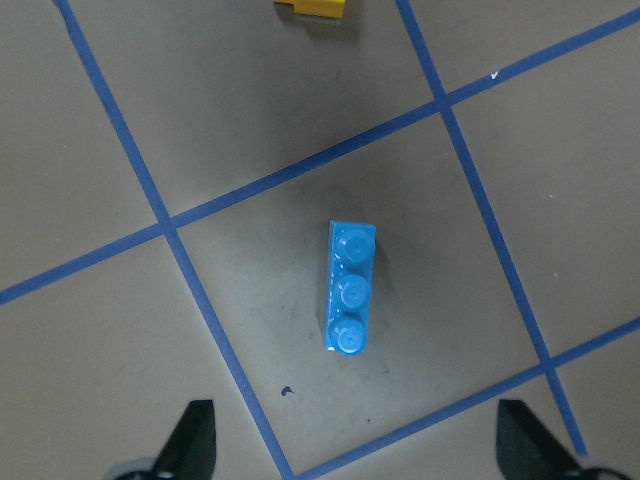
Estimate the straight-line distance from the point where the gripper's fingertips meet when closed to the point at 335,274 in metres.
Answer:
0.182

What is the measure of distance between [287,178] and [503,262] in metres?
0.192

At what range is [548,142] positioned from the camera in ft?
1.241

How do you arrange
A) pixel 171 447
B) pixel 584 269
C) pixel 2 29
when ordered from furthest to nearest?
pixel 584 269
pixel 2 29
pixel 171 447

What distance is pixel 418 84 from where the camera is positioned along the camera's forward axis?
0.367 meters

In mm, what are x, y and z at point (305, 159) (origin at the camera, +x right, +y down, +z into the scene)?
(-14, -65, 367)

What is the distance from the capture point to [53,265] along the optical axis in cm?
36.4

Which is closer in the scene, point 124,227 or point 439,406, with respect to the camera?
point 124,227

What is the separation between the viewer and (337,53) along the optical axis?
0.361 metres

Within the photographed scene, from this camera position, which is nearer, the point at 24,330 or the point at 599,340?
the point at 24,330

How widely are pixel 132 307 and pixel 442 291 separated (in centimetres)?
25.2

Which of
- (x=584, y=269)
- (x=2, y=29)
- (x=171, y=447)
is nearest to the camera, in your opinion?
(x=171, y=447)

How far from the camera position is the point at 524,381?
39.9cm

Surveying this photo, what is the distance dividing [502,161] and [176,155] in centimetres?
26.1

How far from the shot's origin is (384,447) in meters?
0.397

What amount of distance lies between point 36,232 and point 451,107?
341 mm

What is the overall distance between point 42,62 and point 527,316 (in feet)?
1.426

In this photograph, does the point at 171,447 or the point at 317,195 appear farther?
the point at 317,195

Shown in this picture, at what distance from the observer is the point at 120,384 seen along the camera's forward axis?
0.376 m

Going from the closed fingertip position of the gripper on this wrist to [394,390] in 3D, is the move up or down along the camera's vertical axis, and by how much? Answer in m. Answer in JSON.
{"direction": "down", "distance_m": 0.068}

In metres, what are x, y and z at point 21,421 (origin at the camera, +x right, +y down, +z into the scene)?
(-0.244, 0.146, 0.374)

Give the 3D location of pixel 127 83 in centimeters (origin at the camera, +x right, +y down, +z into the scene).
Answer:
(-14.9, -12.1, 35.3)

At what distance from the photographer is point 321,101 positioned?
1.193 ft

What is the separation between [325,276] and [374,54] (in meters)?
0.180

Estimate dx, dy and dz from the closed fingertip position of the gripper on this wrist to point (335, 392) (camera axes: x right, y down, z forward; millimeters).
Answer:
(-2, 69, 228)

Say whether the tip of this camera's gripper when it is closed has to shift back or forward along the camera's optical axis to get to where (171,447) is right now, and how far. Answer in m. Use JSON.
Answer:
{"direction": "back", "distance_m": 0.043}

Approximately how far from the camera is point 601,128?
1.246 ft
